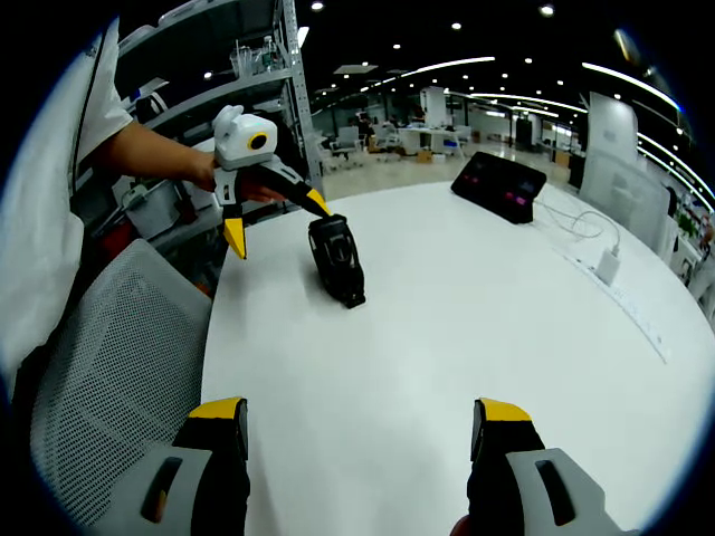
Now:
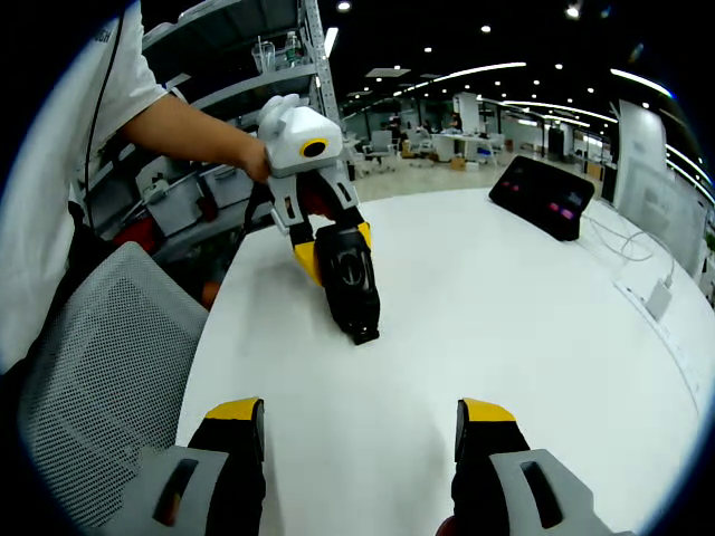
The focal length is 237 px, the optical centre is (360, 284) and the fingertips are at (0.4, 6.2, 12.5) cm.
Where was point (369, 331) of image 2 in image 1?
[357, 296]
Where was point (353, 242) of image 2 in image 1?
[341, 230]
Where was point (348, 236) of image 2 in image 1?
[336, 225]
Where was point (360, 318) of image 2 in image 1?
[350, 287]
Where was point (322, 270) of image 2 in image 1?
[318, 253]
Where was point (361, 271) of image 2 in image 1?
[348, 251]
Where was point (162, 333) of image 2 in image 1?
[173, 320]
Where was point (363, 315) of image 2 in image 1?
[352, 285]
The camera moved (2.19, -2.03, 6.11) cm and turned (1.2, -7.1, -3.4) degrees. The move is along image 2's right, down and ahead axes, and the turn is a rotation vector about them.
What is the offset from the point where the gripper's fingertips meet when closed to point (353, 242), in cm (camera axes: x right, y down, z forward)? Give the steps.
In image 1: (341, 230)
Lens distortion: small
Without the rotation = (341, 230) rotated by (-1.2, 7.1, 3.4) degrees = (373, 235)
Parallax in x = 373 - 353 = 20 px
Pixels from centre = 373 - 360 = 13 px
Depth = (focal length × move right - pixels from centre × move ahead) / parallax = (237 × 2.19 - 13 × 6.11) / 20 = (519.03 - 79.43) / 20 = 439.6 / 20 = 22.0 cm
Right of the camera = (x - centre x) × depth / focal length = (353 - 360) × 22.0 / 237 = -0.6 cm
Down from the camera = (y - centre y) × depth / focal length = (242 - 284) × 22.0 / 237 = -3.9 cm
Offset = (right, down, depth) - fingertips = (-0.6, -3.9, 22.0) - (0.4, 6.2, 12.5) = (-1.0, -10.1, 9.5) cm
Between the fingers? no
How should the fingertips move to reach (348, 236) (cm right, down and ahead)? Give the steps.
In image 1: (336, 225)
Lens distortion: small
Without the rotation = (336, 225) rotated by (-1.2, 7.1, 3.4) degrees = (369, 230)
Parallax in x = 369 - 348 = 21 px
Pixels from centre = 369 - 360 = 9 px
Depth = (focal length × move right - pixels from centre × move ahead) / parallax = (237 × 2.19 - 9 × 6.11) / 21 = (519.03 - 54.99) / 21 = 464.04 / 21 = 22.1 cm
Right of the camera = (x - centre x) × depth / focal length = (348 - 360) × 22.1 / 237 = -1.1 cm
Down from the camera = (y - centre y) × depth / focal length = (236 - 284) × 22.1 / 237 = -4.5 cm
Offset = (right, down, depth) - fingertips = (-1.1, -4.5, 22.1) - (0.4, 6.2, 12.5) = (-1.5, -10.7, 9.6) cm
Between the fingers? no
